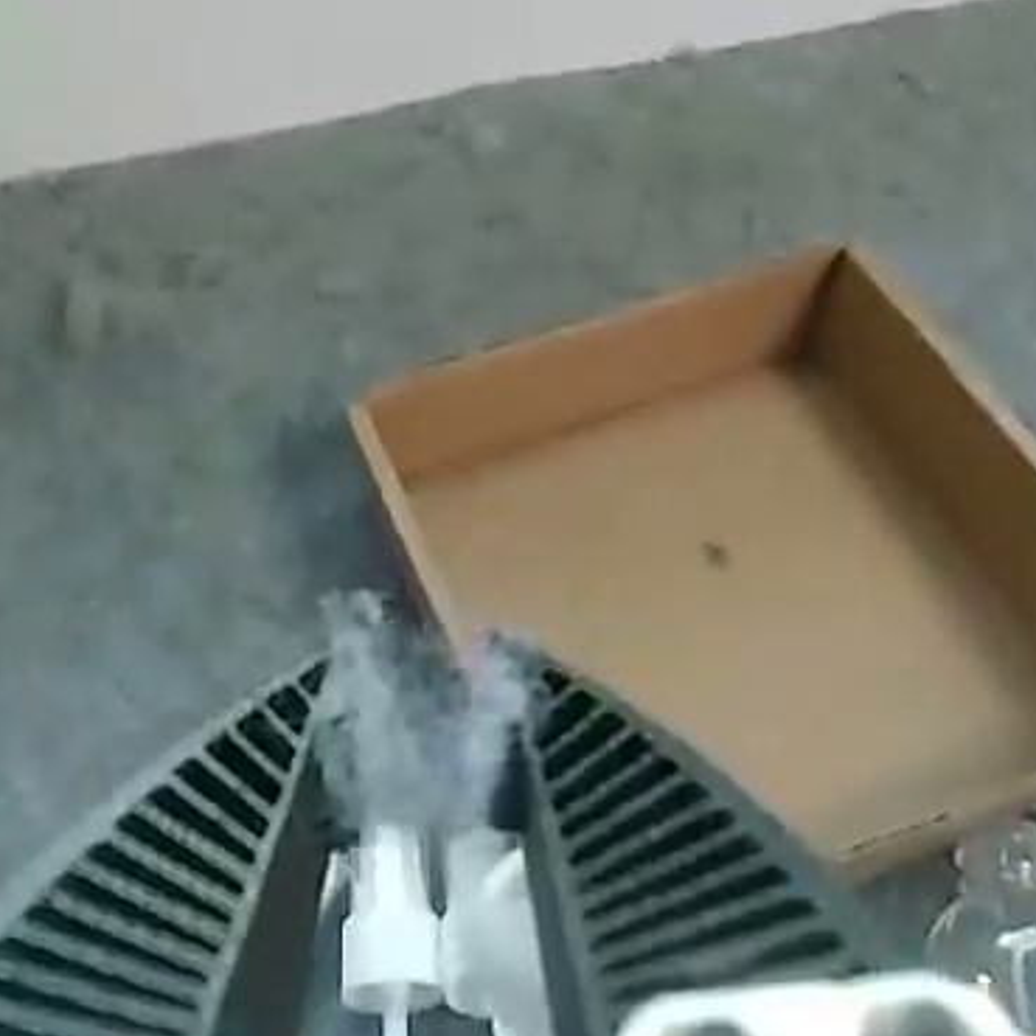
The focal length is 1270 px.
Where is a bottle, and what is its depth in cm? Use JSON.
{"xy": [1017, 936], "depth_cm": 28.4}
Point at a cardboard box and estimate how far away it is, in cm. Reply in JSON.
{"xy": [748, 495], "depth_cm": 35.5}
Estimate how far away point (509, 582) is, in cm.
34.2
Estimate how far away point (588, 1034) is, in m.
0.08
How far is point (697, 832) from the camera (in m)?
0.10
